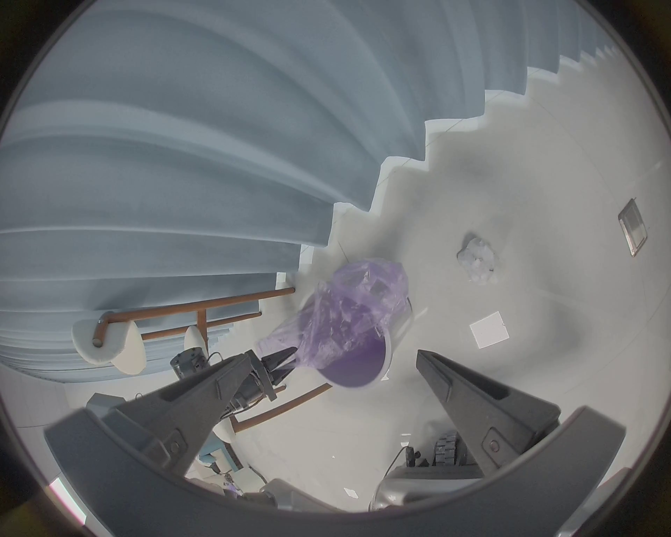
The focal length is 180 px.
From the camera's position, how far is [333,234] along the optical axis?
0.63 meters

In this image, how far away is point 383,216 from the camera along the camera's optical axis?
0.51 metres

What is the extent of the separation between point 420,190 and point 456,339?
401 millimetres

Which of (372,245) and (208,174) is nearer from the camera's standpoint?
(208,174)

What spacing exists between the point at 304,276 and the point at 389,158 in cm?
52.6

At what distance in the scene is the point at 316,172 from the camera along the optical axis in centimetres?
29.7

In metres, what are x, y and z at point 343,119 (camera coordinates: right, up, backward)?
(0.017, 0.286, -0.285)

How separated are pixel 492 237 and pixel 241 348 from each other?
1.40 metres

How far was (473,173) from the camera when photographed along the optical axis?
0.34m

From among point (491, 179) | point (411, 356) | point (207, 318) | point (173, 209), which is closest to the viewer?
point (173, 209)

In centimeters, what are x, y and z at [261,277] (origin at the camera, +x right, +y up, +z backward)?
(-31.4, -3.4, -74.8)

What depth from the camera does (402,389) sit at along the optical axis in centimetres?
47.8

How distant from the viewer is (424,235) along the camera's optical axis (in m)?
0.43

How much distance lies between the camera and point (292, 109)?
21.6cm

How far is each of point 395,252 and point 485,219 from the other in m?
0.25

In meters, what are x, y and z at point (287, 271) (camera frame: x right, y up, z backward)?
(-0.179, -0.010, -0.670)

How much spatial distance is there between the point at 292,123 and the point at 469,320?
21.44 inches

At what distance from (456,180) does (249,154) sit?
45.6cm

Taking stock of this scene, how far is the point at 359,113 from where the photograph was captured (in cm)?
27.7

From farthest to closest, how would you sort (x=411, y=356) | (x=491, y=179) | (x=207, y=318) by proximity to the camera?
(x=207, y=318) > (x=411, y=356) > (x=491, y=179)

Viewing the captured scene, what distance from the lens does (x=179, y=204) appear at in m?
0.24

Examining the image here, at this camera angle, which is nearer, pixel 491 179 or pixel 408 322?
pixel 491 179

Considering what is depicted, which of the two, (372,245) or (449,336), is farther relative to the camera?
(372,245)
